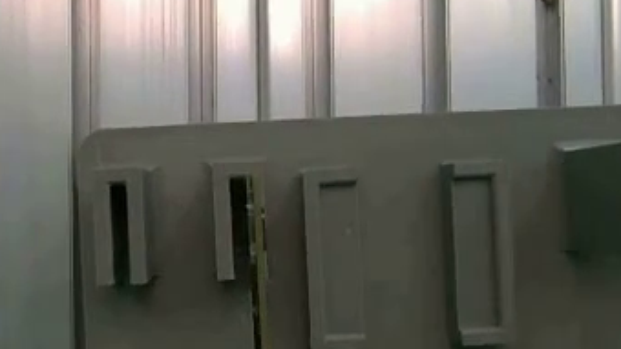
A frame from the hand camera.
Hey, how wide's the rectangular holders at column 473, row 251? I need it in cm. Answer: Maybe 2.0 cm.
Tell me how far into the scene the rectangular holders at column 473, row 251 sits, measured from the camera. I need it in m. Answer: It's about 0.229 m away.
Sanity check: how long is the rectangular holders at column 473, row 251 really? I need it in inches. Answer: Best guess, 2.3 in.
